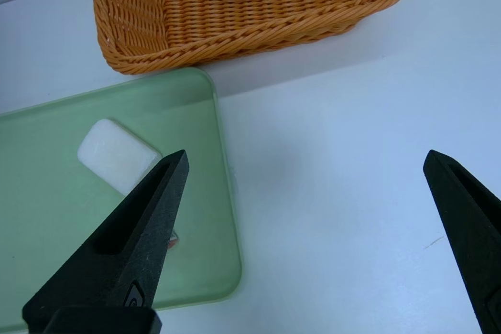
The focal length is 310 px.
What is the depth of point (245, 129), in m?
0.361
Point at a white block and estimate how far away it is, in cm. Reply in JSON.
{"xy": [115, 154], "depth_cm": 34.7}
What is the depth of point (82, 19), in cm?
41.0
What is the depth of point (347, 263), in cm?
32.7
